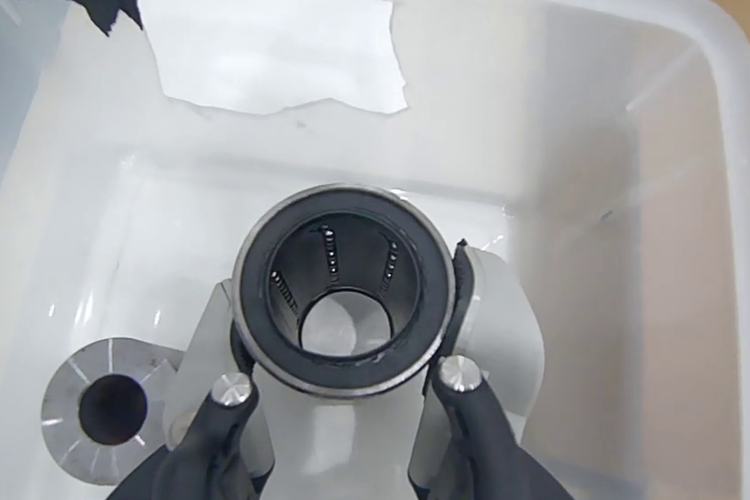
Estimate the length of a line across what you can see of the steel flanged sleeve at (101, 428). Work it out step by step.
True size ≈ 3.8 cm
Endpoints: (91, 483), (120, 337)
Apparent size = √((120 − 91)² + (483 − 337)²) = 149 px
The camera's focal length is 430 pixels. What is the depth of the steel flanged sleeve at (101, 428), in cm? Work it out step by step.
Distance = focal length × true size / apparent size = 430 × 3.8 / 149 = 11.0 cm
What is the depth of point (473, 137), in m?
0.148
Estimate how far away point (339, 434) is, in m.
0.161
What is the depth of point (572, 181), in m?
0.149
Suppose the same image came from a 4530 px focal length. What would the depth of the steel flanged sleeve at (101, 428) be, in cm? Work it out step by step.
Distance = focal length × true size / apparent size = 4530 × 3.8 / 149 = 115.5 cm
